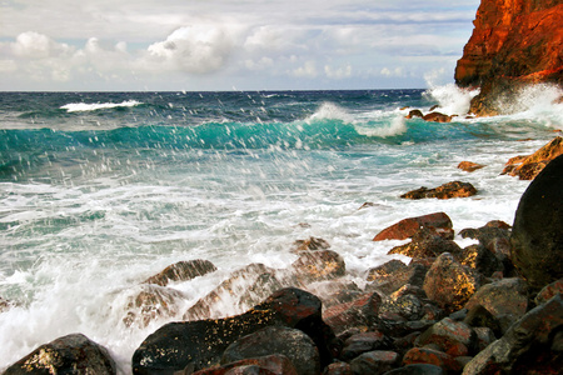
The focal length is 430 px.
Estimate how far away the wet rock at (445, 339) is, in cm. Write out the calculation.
Edge pixels: (424, 331), (476, 346)
Real size ≈ 32.8 cm
Size in pixels = sqrt((476 - 424)^2 + (346 - 331)^2) = 54 px
Depth = focal length * real size / size in pixels = 430 * 32.8 / 54 = 261.2 cm
